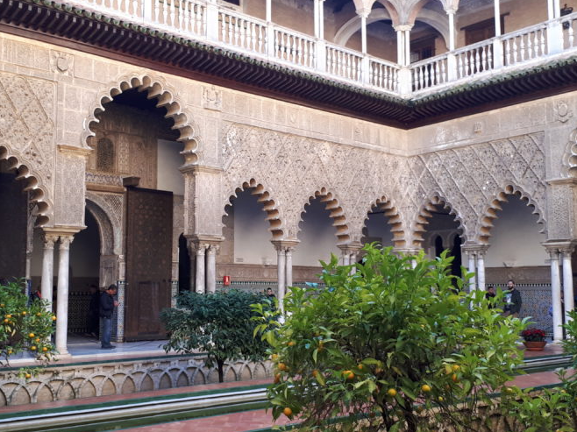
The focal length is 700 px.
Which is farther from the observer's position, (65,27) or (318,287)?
(65,27)

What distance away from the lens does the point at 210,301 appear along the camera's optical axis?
8.31 metres

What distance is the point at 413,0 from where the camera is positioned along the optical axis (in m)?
14.9

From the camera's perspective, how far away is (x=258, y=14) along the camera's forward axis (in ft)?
47.2

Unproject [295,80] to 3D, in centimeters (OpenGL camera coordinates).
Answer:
(12, 236, -1215)

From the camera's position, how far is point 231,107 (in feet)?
38.5

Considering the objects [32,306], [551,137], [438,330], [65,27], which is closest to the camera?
[438,330]

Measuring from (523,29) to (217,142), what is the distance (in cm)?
592

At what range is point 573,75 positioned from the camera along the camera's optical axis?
39.1ft

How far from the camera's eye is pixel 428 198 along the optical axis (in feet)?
46.8

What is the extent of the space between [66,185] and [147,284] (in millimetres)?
3564

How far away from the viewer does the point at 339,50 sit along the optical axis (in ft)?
44.2

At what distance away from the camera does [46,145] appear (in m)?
9.41

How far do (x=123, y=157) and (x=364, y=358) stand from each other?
32.7 feet

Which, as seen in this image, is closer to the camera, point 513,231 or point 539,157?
point 539,157

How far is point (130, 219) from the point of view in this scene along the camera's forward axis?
12.5 meters

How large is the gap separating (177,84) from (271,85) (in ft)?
6.08

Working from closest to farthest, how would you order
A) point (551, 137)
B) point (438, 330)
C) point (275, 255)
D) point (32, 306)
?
1. point (438, 330)
2. point (32, 306)
3. point (551, 137)
4. point (275, 255)

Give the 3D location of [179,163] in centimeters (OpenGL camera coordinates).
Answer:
(-214, 103, -1361)

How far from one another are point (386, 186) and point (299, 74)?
132 inches

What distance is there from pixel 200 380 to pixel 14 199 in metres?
4.59

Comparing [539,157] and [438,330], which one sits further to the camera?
[539,157]

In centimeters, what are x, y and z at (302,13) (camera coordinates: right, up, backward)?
(29, 446, -1540)
